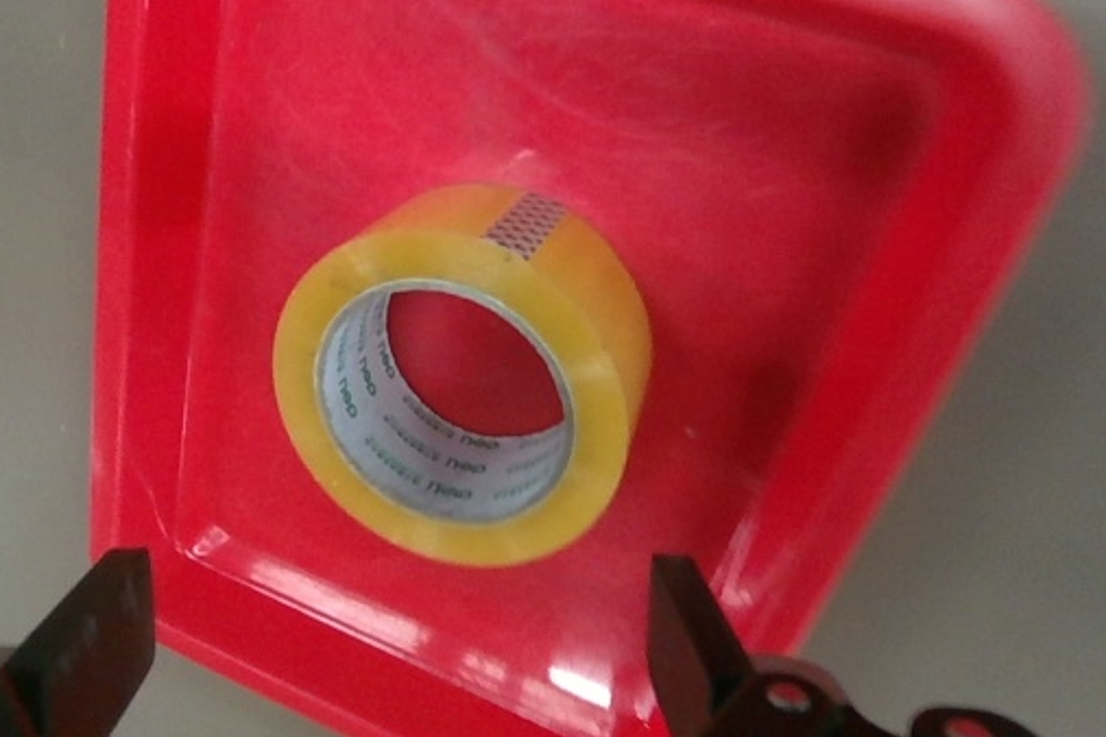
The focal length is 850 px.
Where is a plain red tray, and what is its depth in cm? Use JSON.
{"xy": [810, 134], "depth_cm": 23.5}
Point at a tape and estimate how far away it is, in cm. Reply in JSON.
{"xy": [461, 371], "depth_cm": 30.2}
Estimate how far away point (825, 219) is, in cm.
24.1
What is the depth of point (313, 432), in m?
0.271
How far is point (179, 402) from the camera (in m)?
0.346
